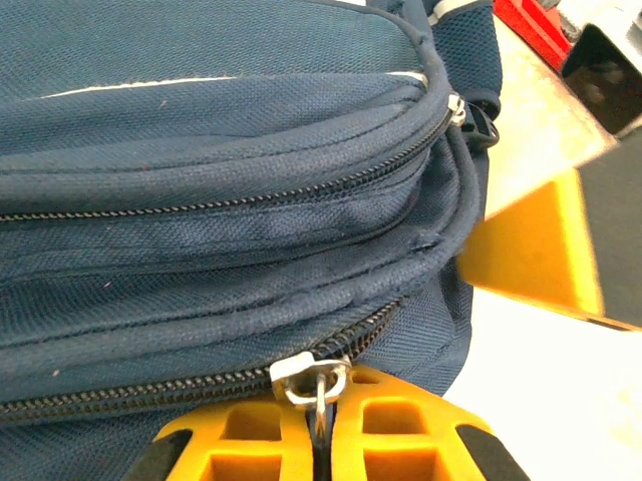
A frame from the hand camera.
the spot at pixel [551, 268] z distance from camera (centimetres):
9.5
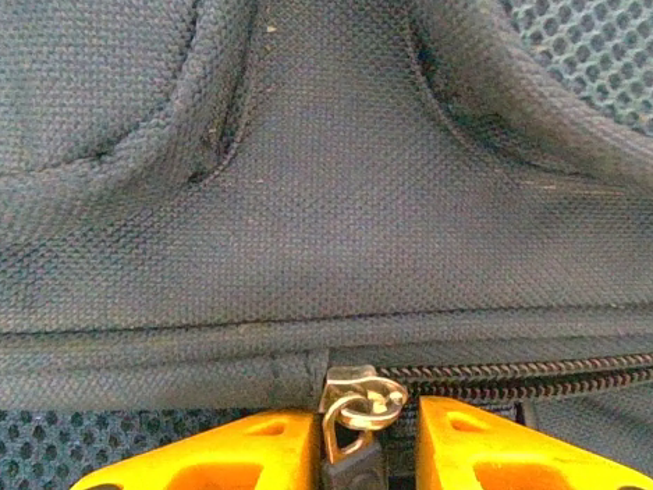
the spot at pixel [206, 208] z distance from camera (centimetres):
7.7
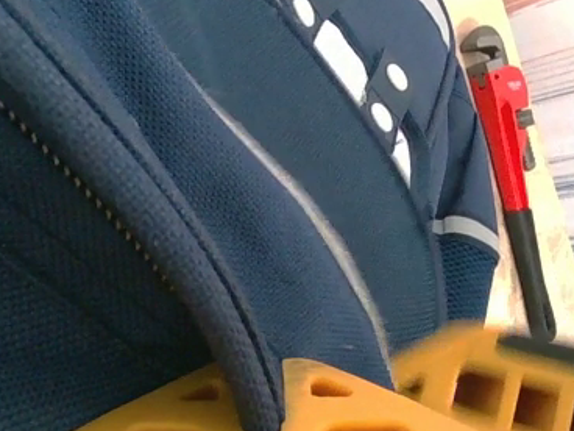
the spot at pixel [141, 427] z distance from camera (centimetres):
7.2
